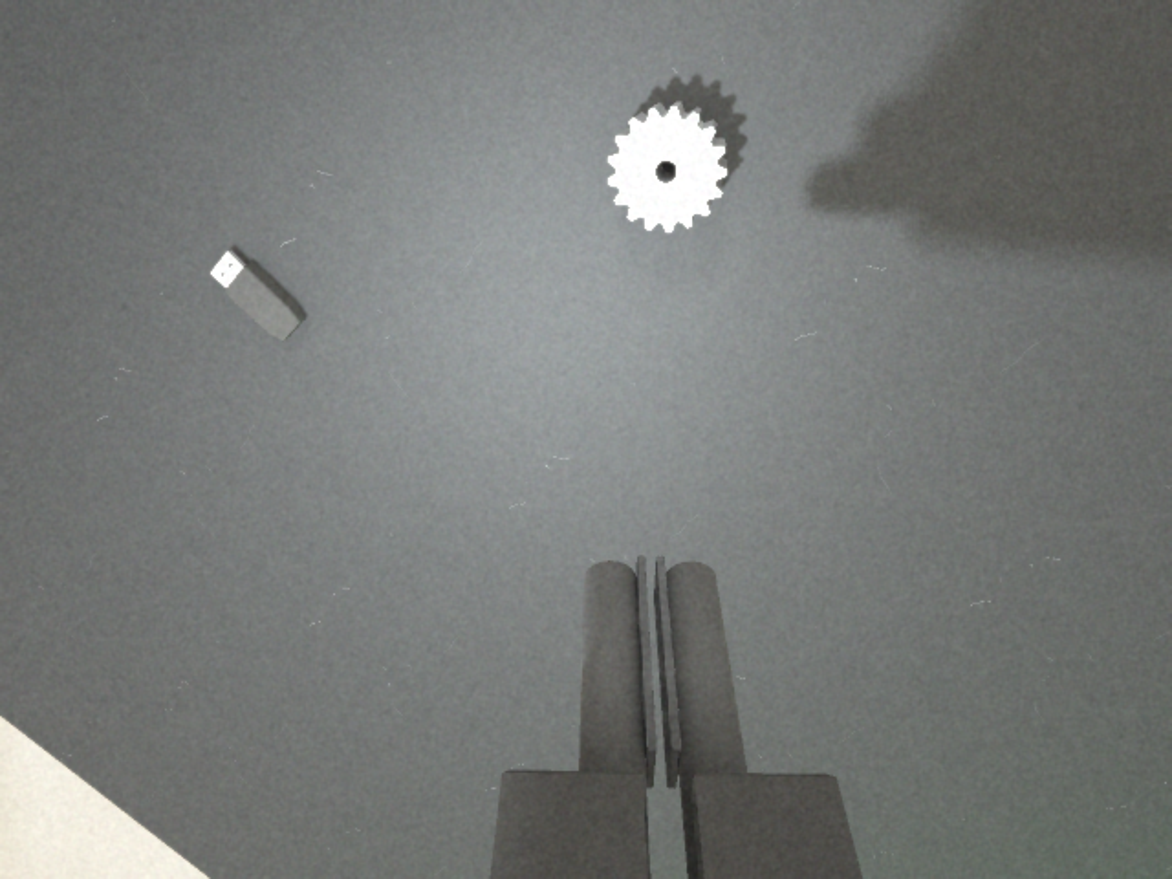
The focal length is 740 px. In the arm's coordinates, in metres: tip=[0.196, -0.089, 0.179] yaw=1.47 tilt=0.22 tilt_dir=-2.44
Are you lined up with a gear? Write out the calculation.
Gear: at (660, 185)
Spot straight below the gripper: (690, 318)
Offset right in the picture ≈ -0.012 m
Offset up in the picture ≈ 0.054 m
Picture right, in the arm's axes = (cos(yaw), sin(yaw)) = (cos(1.47), sin(1.47)) = (0.101, 0.995)
Picture up, in the arm's axes = (-sin(yaw), cos(yaw)) = (-0.995, 0.101)
Move = offset right × picture right + offset up × picture up = -0.012 × (0.101, 0.995) + 0.054 × (-0.995, 0.101) = (-0.055, -0.006) m
Goal = tip + move = (0.196, -0.089) + (-0.055, -0.006) = (0.141, -0.095) m
Distance to move = √((-0.055)² + (-0.006)²) = 0.055 m
Lined up (within 0.02 m)? 0.055 ≥ 0.02, so no
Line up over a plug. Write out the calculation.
Plug: at (259, 295)
Spot straight below the gripper: (690, 318)
Offset right in the picture ≈ -0.182 m
Offset up in the picture ≈ 0.003 m
Picture right, in the arm's axes = (cos(yaw), sin(yaw)) = (cos(1.47), sin(1.47)) = (0.101, 0.995)
Picture up, in the arm's axes = (-sin(yaw), cos(yaw)) = (-0.995, 0.101)
Move = offset right × picture right + offset up × picture up = -0.182 × (0.101, 0.995) + 0.003 × (-0.995, 0.101) = (-0.021, -0.181) m
Goal = tip + move = (0.196, -0.089) + (-0.021, -0.181) = (0.175, -0.270) m
Distance to move = √((-0.021)² + (-0.181)²) = 0.182 m
Lined up before moving (within 0.02 m)? 0.182 ≥ 0.02, so no
